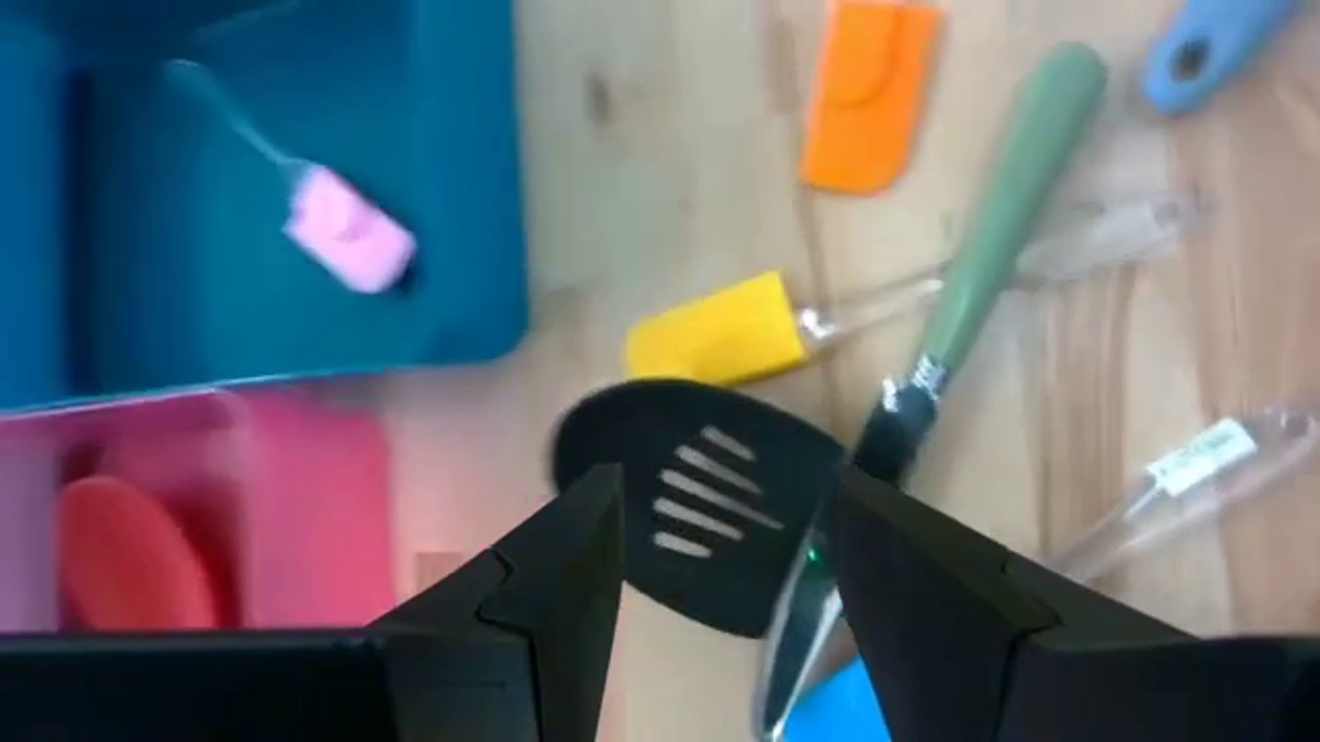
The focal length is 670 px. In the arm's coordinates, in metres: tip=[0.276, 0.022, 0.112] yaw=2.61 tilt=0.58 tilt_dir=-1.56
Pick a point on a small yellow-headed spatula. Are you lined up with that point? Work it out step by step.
Small yellow-headed spatula: at (710, 328)
Going straight down, the gripper lands at: (806, 482)
Offset right in the picture ≈ -0.030 m
Offset up in the picture ≈ 0.051 m
Picture right, in the arm's axes = (cos(yaw), sin(yaw)) = (cos(2.61), sin(2.61)) = (-0.862, 0.507)
Picture up, in the arm's axes = (-sin(yaw), cos(yaw)) = (-0.507, -0.862)
Move = offset right · picture right + offset up · picture up = -0.030 · (-0.862, 0.507) + 0.051 · (-0.507, -0.862) = (0.000, -0.059) m
New position = tip + move = (0.276, 0.022) + (0.000, -0.059) = (0.276, -0.037) m
Length of the move = √(0.000² + (-0.059)²) = 0.059 m
Lined up (within 0.02 m)? 0.059 ≥ 0.02, so no
